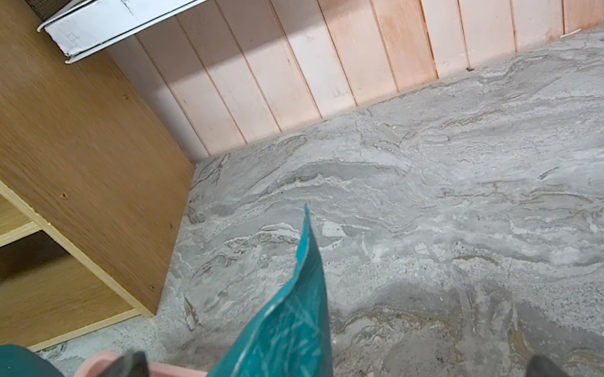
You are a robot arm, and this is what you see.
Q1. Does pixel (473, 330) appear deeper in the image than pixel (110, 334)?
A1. No.

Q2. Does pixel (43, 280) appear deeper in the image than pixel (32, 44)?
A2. Yes.

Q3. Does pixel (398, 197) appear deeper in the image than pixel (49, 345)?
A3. No.

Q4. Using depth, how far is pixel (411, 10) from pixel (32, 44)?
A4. 45.7 cm.

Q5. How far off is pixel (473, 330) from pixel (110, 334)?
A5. 42.0 cm.

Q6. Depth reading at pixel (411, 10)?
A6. 53.2 cm.

